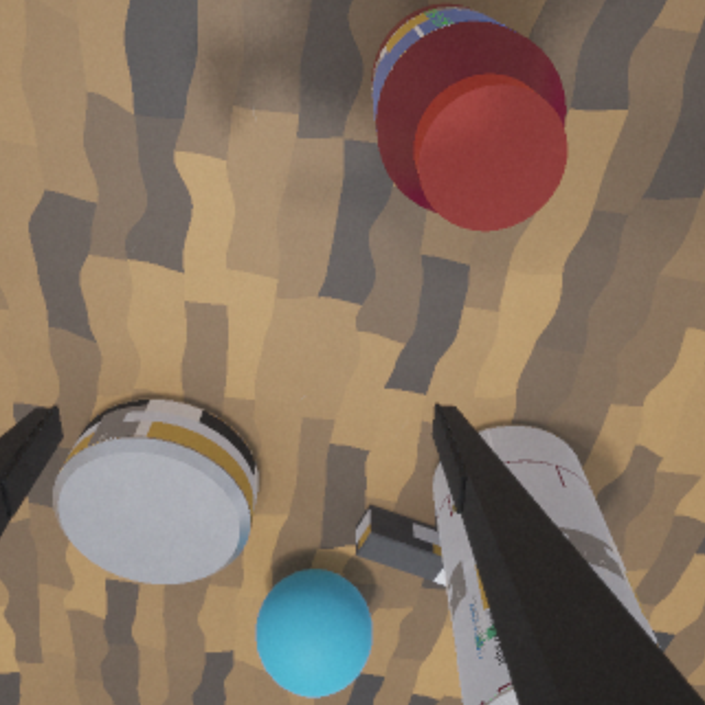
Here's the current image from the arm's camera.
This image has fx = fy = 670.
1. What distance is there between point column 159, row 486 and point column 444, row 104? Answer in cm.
19.7 cm
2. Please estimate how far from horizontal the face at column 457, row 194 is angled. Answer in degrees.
0 deg
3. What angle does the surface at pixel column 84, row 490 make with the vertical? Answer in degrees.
90 deg
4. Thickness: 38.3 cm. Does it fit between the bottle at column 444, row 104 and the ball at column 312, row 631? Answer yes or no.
No
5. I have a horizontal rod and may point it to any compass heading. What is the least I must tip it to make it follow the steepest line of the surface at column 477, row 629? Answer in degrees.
90 deg
